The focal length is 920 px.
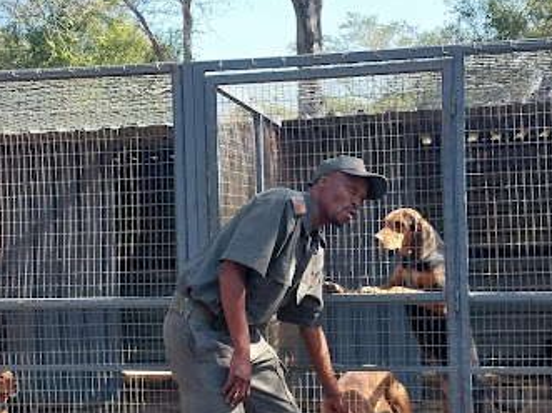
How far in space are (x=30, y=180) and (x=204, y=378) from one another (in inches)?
115

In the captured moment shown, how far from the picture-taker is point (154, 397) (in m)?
6.52

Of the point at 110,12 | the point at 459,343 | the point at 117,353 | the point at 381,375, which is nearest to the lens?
the point at 459,343

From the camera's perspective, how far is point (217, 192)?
16.4ft

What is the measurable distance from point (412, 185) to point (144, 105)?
2088mm

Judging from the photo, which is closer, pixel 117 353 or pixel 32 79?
pixel 32 79

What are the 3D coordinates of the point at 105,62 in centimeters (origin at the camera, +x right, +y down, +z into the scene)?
(-414, -349, 2244)

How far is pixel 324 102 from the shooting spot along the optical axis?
5.59 m

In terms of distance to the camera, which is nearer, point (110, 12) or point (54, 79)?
point (54, 79)

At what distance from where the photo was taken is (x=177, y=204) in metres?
4.96

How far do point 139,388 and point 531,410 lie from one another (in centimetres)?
250

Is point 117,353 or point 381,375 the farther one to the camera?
point 117,353

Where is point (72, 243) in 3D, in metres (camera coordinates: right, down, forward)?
(-1.45, 0.27, 6.46)

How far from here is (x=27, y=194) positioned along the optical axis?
676cm

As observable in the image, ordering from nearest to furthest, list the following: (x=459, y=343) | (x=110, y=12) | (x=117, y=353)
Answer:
1. (x=459, y=343)
2. (x=117, y=353)
3. (x=110, y=12)

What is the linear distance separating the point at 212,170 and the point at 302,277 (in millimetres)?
949

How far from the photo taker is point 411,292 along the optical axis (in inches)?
191

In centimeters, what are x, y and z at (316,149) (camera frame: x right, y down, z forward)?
(30, -43, 706)

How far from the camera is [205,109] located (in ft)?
16.3

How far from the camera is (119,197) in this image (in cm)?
667

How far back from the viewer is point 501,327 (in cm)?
586

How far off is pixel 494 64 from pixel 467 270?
3.91 feet

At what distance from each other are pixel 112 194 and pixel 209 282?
2.50 m
